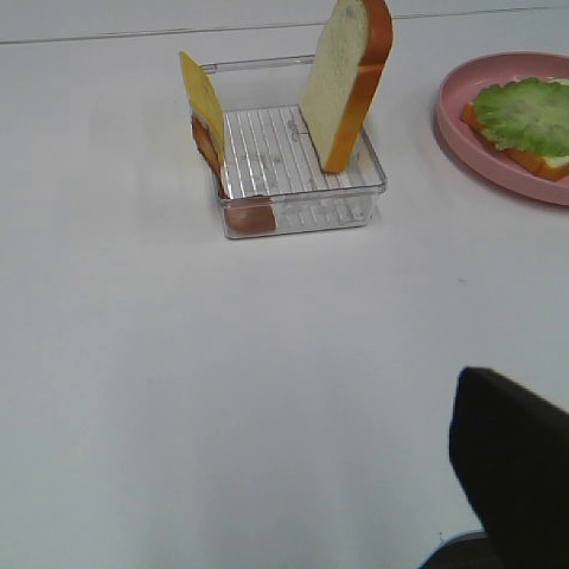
The forward offset of the slice at (355, 44) from the gripper's fingertips along the gripper's pointing direction is 39.2 cm.
The end effector points straight at the slice at (355, 44) after shifting 11.3 cm to the right and 6.6 cm up.
